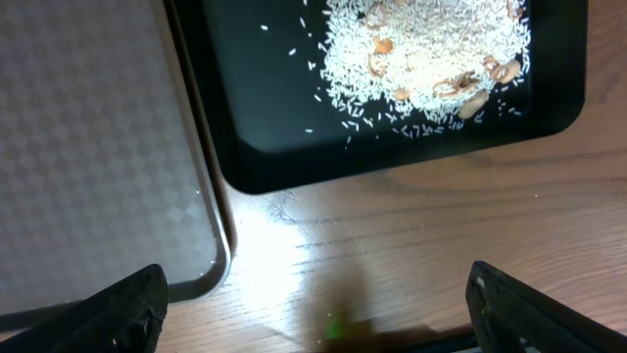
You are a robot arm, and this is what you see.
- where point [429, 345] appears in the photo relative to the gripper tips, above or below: below
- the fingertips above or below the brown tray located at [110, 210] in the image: below
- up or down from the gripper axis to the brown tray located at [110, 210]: down
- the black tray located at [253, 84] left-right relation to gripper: left
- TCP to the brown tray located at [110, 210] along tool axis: 166 mm
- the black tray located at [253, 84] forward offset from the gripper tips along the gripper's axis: 189 mm
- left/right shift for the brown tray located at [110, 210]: 177 mm left
